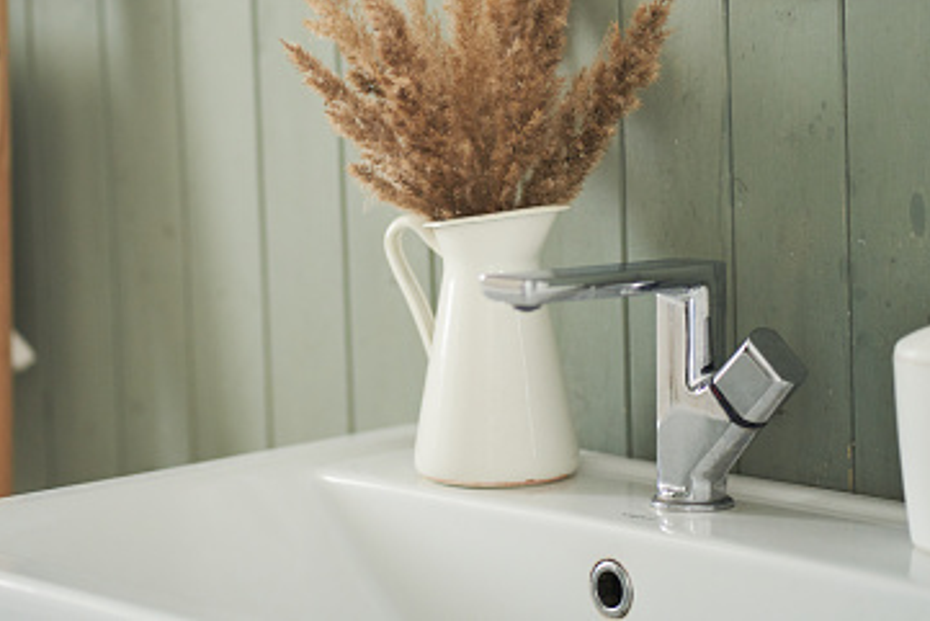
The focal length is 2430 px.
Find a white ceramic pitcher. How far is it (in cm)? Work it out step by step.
Pixel: (485, 356)
Edges: (465, 217), (506, 485)
Apparent size = √((506 − 465)² + (485 − 217)²) = 271 px
Actual size ≈ 16.6 cm
Distance from the camera = focal length × actual size / apparent size = 2430 × 16.6 / 271 = 148.8 cm
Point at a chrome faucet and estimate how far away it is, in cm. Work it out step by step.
Pixel: (681, 367)
Edges: (591, 266), (748, 444)
Apparent size = √((748 − 591)² + (444 − 266)²) = 237 px
Actual size ≈ 13.8 cm
Distance from the camera = focal length × actual size / apparent size = 2430 × 13.8 / 237 = 141.5 cm
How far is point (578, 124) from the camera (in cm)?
152.1
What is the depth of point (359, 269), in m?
1.737
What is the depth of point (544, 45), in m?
1.499
